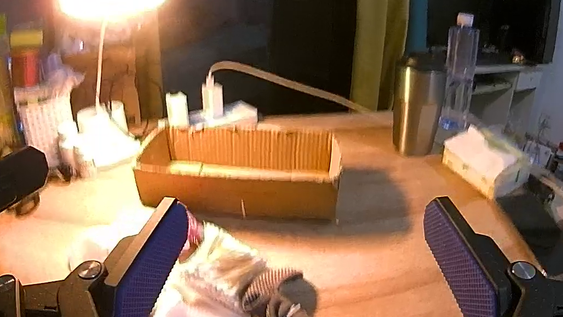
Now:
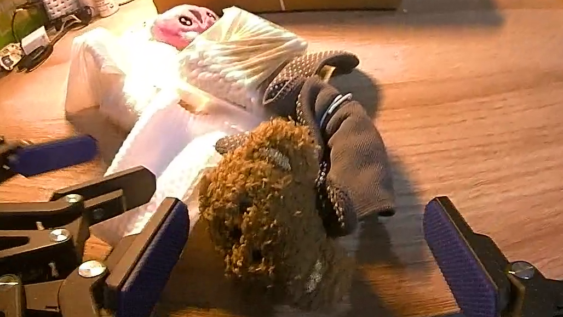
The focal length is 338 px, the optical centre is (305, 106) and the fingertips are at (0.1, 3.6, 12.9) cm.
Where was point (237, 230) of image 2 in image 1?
out of view
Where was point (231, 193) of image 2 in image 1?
out of view
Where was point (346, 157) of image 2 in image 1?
out of view
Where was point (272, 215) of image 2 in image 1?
out of view
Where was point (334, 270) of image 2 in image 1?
out of view
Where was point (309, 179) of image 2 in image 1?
out of view
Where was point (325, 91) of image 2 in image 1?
[284, 304]
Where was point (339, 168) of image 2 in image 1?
out of view
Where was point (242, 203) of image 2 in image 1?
out of view
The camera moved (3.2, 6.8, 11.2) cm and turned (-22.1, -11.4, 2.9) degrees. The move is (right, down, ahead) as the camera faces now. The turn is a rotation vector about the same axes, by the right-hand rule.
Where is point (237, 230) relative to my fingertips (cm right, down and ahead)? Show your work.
In image 1: out of view, so can't triangulate
Depth ~ 11.7 cm
Right of the camera ~ -2.5 cm
Down from the camera ~ 4.6 cm
Offset = (right, down, depth) - fingertips = (-2.5, 4.6, 11.7) - (0.1, 3.6, 12.9) = (-2.6, 1.0, -1.2) cm
Between the fingers? maybe
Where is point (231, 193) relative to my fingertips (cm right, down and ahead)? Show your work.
In image 1: out of view, so can't triangulate
Depth ~ 11.9 cm
Right of the camera ~ -2.7 cm
Down from the camera ~ 3.2 cm
Offset = (right, down, depth) - fingertips = (-2.7, 3.2, 11.9) - (0.1, 3.6, 12.9) = (-2.8, -0.4, -1.0) cm
Between the fingers? maybe
